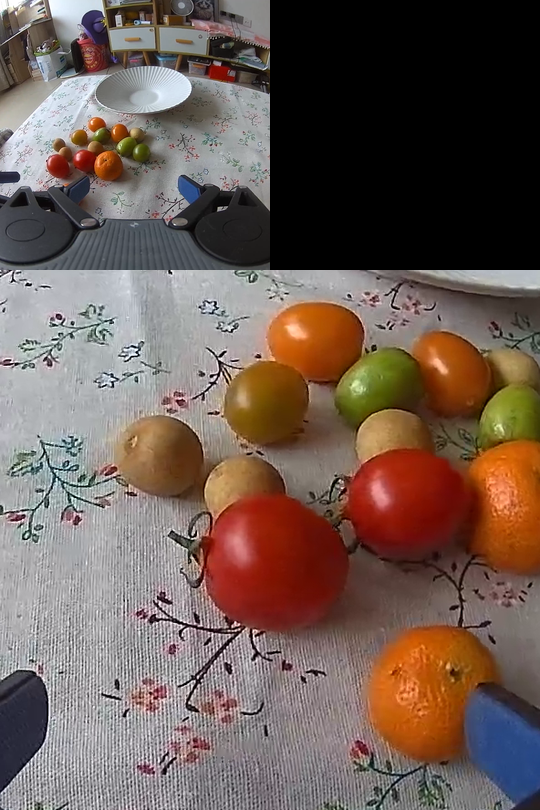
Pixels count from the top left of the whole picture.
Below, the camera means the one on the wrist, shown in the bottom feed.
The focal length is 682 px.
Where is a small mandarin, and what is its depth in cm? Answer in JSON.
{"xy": [427, 703], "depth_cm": 16.0}
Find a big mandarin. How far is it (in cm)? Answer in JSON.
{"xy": [523, 505], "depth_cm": 19.5}
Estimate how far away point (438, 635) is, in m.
0.171
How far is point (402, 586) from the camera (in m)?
0.211
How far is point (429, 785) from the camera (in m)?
0.173
